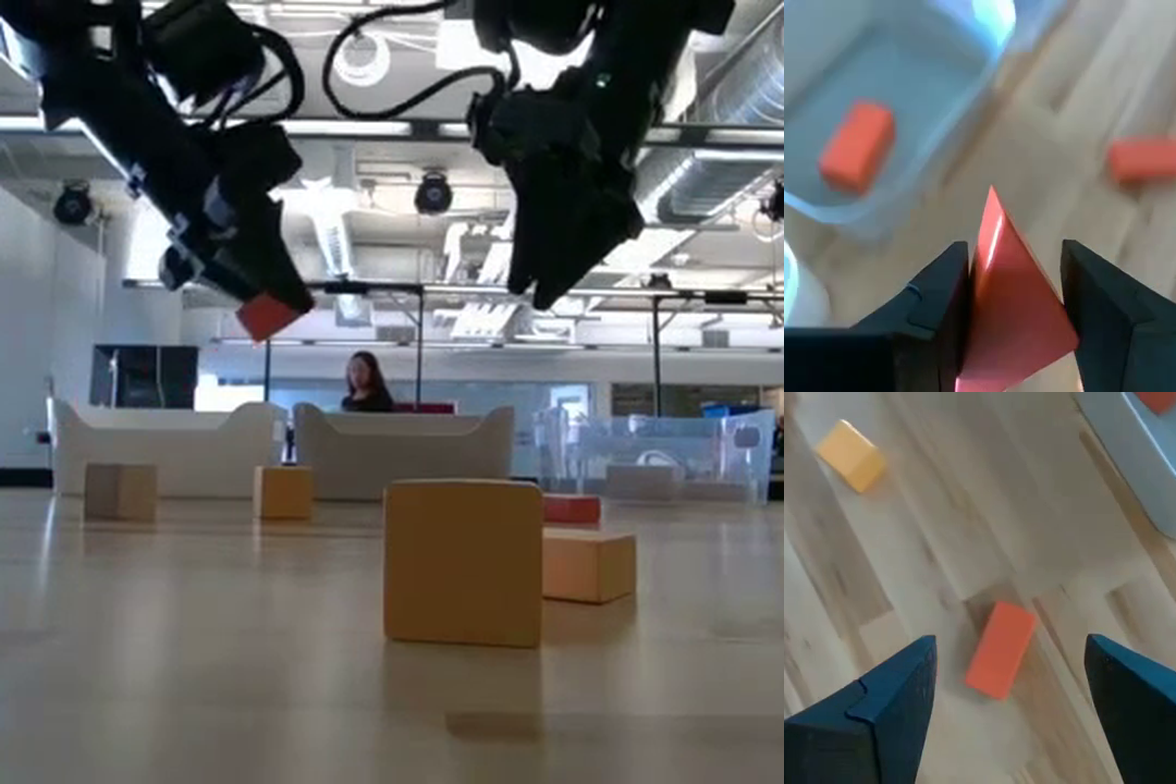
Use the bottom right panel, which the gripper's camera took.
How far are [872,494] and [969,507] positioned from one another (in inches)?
2.87

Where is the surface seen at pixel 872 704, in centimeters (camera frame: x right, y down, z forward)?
(-2.0, 2.1, 6.4)

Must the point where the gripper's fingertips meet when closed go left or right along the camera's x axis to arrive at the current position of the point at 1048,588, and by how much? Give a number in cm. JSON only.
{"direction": "right", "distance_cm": 3.9}

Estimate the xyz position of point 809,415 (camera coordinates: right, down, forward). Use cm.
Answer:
(-13.0, -13.1, 26.8)

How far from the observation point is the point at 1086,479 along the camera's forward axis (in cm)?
26.5

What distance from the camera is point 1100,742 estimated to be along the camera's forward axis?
24.7 centimetres

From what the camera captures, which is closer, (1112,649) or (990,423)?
(1112,649)

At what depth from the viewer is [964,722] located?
0.25 metres

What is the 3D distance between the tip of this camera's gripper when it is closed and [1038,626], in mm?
149

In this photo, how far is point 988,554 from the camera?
259 mm

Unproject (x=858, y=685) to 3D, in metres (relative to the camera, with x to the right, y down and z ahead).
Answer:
(-0.025, 0.020, 0.072)

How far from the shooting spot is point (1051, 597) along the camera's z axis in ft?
0.84

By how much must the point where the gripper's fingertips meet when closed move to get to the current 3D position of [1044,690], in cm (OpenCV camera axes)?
(3.5, 5.3, 14.1)

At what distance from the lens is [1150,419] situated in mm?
264

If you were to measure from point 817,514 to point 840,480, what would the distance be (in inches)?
1.20

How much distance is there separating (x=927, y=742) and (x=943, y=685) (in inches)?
1.60

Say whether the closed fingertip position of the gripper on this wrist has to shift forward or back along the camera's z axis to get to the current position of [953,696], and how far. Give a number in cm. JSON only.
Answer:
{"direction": "forward", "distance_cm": 14.0}

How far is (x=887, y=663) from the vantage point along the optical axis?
8.4cm

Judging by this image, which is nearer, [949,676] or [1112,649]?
[1112,649]

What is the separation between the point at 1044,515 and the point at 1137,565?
7.8 centimetres

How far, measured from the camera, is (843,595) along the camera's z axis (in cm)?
25.6

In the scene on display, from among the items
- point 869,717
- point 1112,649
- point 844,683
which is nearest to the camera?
point 869,717

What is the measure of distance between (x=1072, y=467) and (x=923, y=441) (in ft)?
0.37

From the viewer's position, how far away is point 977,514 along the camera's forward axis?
26.2 cm

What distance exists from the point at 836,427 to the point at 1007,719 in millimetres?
230

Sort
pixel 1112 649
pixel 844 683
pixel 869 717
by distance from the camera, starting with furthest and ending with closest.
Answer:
1. pixel 844 683
2. pixel 1112 649
3. pixel 869 717

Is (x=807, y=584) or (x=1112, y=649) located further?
(x=807, y=584)
